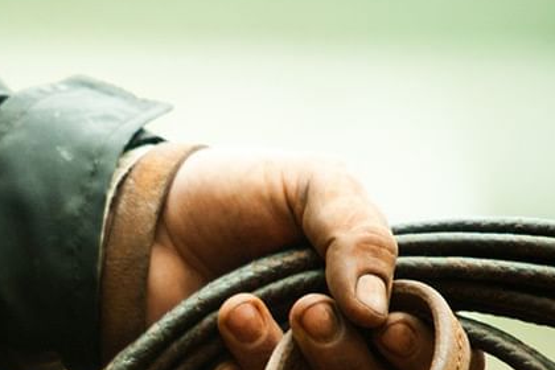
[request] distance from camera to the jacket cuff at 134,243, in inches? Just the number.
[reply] 35.7
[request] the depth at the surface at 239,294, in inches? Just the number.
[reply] 33.6
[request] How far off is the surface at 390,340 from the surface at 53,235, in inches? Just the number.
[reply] 6.1
